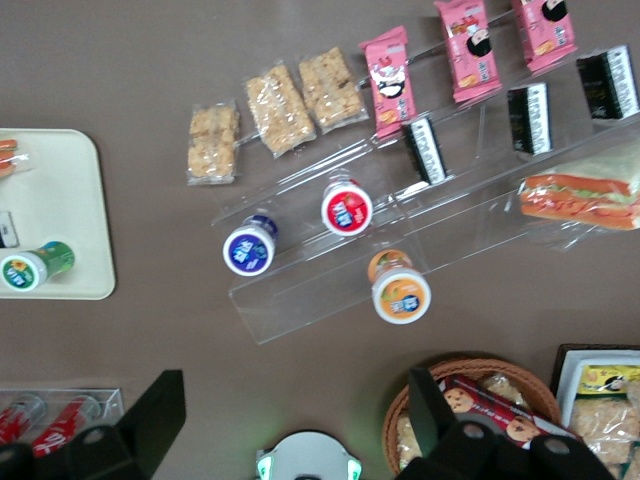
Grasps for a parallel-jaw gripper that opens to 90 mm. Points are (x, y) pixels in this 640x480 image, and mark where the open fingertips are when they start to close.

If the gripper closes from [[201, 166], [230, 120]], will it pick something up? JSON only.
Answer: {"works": false, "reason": "too_narrow"}

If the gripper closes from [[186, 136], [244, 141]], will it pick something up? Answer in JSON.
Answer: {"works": true}

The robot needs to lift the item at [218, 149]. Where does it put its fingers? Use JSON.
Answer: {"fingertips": [[186, 143], [244, 143]]}

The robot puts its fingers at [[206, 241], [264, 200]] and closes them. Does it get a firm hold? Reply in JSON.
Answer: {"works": false, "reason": "slips"}

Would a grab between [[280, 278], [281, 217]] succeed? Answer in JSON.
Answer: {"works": false, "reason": "slips"}

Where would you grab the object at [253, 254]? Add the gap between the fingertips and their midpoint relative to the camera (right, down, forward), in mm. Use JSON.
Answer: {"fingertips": [[225, 226], [280, 262]], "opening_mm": 76, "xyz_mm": [-84, 5, 457]}

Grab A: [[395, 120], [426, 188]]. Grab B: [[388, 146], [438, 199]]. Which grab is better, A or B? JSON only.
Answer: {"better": "A", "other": "slips"}

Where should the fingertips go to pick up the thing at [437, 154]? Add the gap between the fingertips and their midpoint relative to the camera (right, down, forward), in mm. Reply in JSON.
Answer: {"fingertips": [[400, 159], [441, 142]], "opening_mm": 51, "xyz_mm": [113, -106, 452]}

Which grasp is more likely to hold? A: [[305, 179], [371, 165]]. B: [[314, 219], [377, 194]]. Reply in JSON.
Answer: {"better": "B", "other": "slips"}

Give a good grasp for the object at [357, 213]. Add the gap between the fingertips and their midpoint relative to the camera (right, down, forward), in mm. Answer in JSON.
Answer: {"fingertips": [[314, 213], [378, 198]], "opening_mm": 76, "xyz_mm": [25, -39, 444]}

